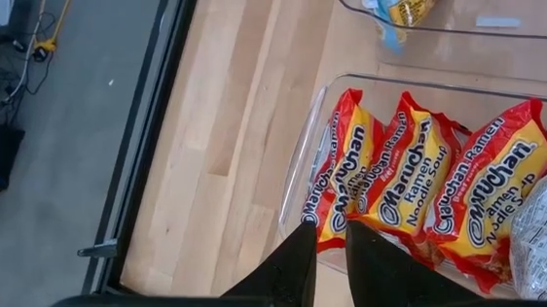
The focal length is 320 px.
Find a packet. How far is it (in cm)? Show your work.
Position in the image: (509, 153)
Opposite edges: (458, 268), (533, 99)
Size in pixels = √((533 − 458)² + (268 − 99)²) = 185 px
Actual size ≈ 12.7 cm
Depth = focal length × actual size / size in pixels = 320 × 12.7 / 185 = 22.0 cm
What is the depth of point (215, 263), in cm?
40.6
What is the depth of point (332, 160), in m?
0.27
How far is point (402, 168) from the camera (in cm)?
26.1
